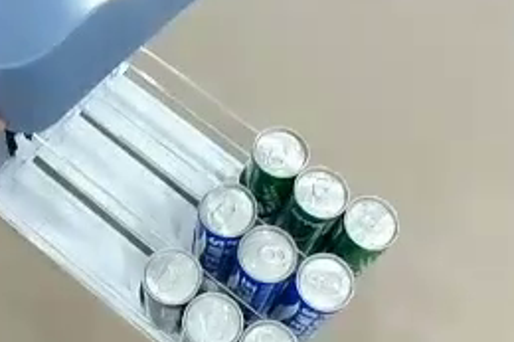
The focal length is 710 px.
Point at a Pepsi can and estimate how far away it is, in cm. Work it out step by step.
Location: (267, 252)
Edge pixels: (237, 254), (284, 284)
Size in pixels = √((284 - 237)² + (284 - 254)²) = 56 px
Actual size ≈ 4.7 cm
Depth = focal length · actual size / size in pixels = 710 · 4.7 / 56 = 59.6 cm
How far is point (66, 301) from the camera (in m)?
0.725
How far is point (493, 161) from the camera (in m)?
0.812
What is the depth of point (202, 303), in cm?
60.5
